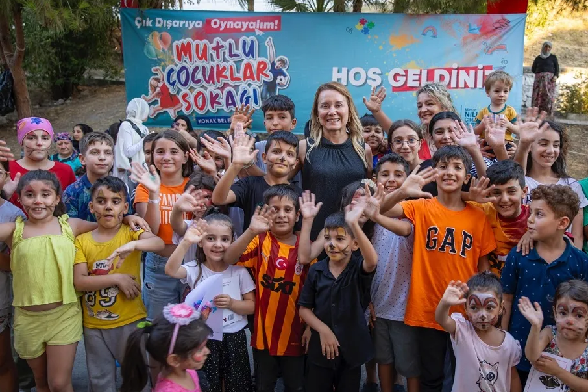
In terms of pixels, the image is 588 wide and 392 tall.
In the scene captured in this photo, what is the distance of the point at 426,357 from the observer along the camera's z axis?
9.54 ft

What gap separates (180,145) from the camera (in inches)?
132

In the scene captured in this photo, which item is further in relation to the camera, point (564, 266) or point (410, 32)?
point (410, 32)

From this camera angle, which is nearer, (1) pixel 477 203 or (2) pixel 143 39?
(1) pixel 477 203

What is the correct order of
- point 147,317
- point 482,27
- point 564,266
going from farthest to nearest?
point 482,27 → point 147,317 → point 564,266

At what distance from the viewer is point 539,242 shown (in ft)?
8.80

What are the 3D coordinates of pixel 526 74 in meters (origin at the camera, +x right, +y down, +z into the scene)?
(4.55, -2.38, 10.51)

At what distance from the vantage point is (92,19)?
9244mm

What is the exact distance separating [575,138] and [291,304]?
8031 millimetres

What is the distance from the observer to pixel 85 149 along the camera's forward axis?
3532 mm

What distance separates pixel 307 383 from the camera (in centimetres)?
287

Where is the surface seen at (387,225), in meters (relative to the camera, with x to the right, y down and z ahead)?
(0.48, 0.15, 2.76)

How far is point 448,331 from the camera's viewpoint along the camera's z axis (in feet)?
8.62

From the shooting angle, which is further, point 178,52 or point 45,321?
point 178,52

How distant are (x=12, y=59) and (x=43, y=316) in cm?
587

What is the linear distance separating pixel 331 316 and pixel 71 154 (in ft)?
12.8

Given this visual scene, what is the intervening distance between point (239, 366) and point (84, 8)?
5.18 m

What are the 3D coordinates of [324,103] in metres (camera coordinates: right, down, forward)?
(0.19, -0.56, 3.27)

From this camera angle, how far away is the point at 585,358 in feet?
8.04

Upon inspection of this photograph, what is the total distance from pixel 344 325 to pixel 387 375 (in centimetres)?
53

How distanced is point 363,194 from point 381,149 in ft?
3.93

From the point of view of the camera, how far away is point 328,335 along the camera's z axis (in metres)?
2.72

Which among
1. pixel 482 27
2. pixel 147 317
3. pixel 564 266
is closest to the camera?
pixel 564 266
